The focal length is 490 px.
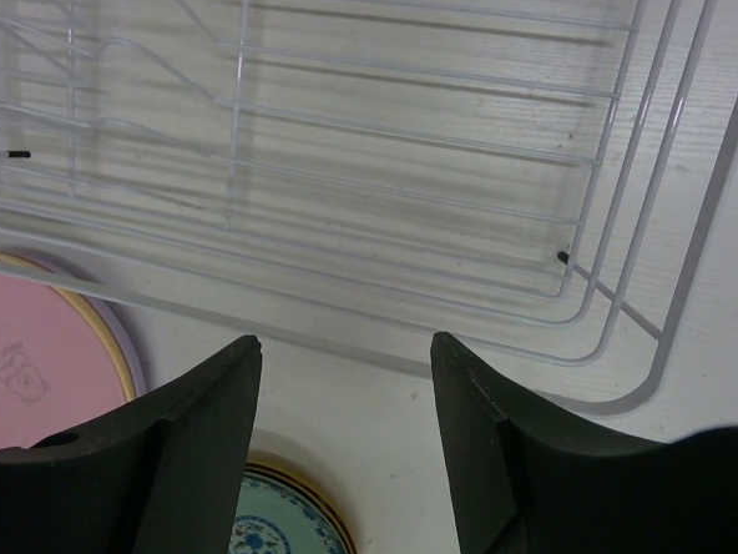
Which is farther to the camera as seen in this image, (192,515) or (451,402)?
(451,402)

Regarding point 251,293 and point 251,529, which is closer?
point 251,293

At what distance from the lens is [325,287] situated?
12.13 inches

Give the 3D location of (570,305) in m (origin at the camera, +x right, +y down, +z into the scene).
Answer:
(0.113, 0.016, 0.278)

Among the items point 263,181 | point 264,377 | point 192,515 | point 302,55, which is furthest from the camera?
point 264,377

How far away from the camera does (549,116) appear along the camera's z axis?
0.847ft

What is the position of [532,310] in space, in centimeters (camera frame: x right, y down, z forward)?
(9.4, 1.9, 28.4)

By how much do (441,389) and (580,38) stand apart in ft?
0.683

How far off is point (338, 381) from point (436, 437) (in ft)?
0.239

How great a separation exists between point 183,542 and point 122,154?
293 millimetres

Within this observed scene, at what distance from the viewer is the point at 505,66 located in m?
0.257

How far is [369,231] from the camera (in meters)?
0.294

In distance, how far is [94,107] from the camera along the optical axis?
31.3 centimetres

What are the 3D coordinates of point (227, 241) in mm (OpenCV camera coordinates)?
(-91, -23, 316)

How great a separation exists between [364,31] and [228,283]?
0.172m

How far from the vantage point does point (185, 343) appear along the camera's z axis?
1.120 feet

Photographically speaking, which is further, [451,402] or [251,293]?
[251,293]

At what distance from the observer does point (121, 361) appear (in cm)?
31.8

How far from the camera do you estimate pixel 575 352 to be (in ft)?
0.931

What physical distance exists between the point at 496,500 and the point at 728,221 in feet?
0.808

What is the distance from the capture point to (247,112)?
0.293 meters

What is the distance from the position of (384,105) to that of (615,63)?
118 millimetres

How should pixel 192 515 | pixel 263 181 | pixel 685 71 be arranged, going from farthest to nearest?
pixel 263 181, pixel 685 71, pixel 192 515
